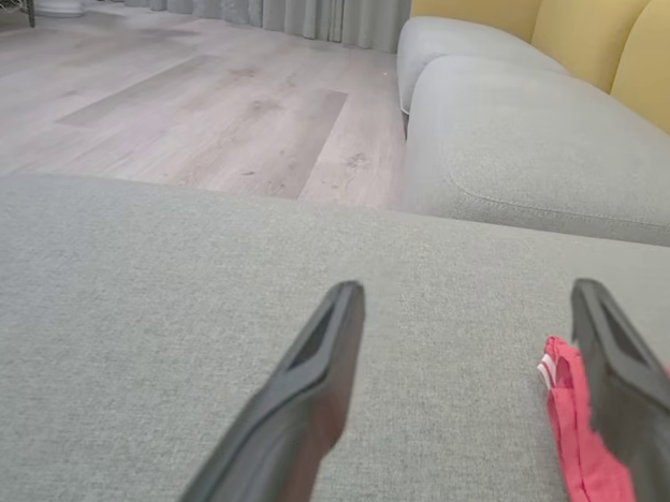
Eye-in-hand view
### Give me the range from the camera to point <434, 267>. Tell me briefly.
The camera sees point <434, 267> at a depth of 37.3 cm.

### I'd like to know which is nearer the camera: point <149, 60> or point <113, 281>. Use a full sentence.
Looking at point <149, 60> and point <113, 281>, the camera sits closer to point <113, 281>.

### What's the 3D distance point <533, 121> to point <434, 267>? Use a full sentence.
In the real scene, point <533, 121> and point <434, 267> are separated by 58.8 cm, point to point.

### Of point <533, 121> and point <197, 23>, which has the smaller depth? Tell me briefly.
Depth-wise, of point <533, 121> and point <197, 23>, the nearer is point <533, 121>.

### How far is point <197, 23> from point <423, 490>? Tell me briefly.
The 3D distance between point <197, 23> and point <423, 490> comes to 363.4 cm.

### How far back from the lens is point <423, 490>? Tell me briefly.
The image puts point <423, 490> at a depth of 21.8 cm.

